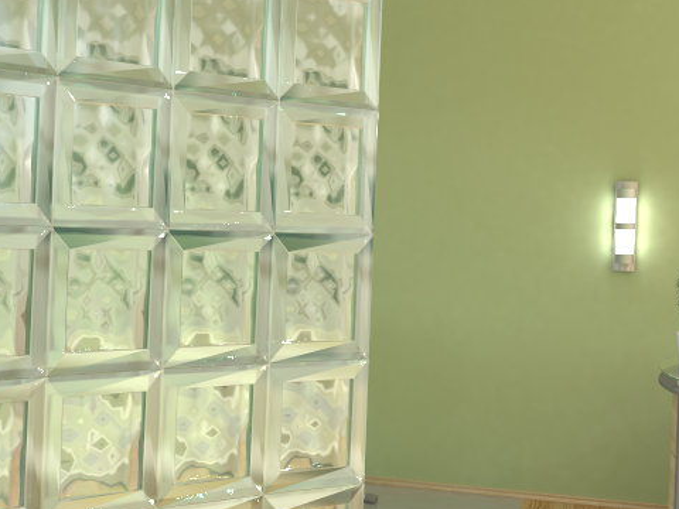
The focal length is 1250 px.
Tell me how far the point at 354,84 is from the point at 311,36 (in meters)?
0.11

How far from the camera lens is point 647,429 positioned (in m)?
8.39

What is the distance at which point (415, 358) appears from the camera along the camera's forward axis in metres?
8.66

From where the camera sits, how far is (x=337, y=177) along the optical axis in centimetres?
199

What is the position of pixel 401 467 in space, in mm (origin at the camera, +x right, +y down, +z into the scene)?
(410, 1448, 8691)

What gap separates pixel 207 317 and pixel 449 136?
6.87 m

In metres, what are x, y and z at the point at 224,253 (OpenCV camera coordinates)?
(-0.17, 0.00, 1.85)

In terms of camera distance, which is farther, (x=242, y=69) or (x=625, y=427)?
(x=625, y=427)

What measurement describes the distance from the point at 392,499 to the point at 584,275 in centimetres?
194

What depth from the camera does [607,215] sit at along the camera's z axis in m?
8.40

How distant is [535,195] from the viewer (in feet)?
27.8

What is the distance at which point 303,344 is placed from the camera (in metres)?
1.96

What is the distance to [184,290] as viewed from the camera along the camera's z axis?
1.81 m

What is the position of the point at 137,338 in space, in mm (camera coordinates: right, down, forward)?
(-284, 119, 1754)

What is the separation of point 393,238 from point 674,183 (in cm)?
184

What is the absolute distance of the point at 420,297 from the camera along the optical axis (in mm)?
8642

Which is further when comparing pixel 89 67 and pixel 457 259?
pixel 457 259

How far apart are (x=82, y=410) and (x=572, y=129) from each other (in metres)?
7.07

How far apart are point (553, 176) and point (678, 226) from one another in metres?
0.84

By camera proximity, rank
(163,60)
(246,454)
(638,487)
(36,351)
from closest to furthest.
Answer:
1. (36,351)
2. (163,60)
3. (246,454)
4. (638,487)

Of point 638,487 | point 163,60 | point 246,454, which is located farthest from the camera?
point 638,487

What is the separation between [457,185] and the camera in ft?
28.1

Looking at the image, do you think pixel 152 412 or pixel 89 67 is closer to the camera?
pixel 89 67
